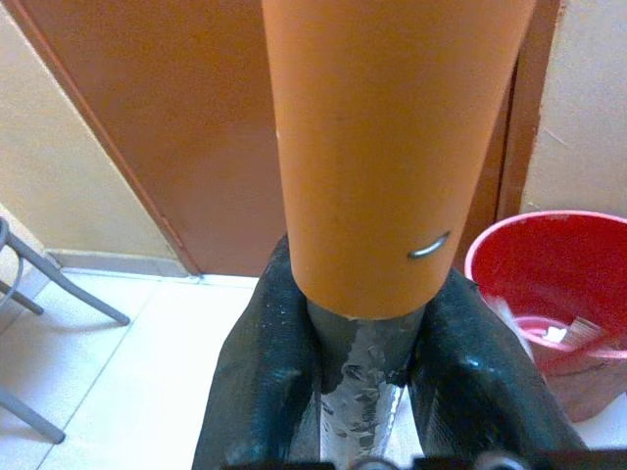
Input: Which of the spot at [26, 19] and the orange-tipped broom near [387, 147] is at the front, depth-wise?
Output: the orange-tipped broom near [387, 147]
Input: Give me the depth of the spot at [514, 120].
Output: 606mm
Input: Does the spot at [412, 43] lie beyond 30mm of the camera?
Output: yes
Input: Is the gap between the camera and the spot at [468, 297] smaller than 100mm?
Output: yes
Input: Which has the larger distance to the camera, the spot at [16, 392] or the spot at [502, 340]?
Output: the spot at [16, 392]
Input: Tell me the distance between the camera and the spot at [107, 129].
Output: 884mm
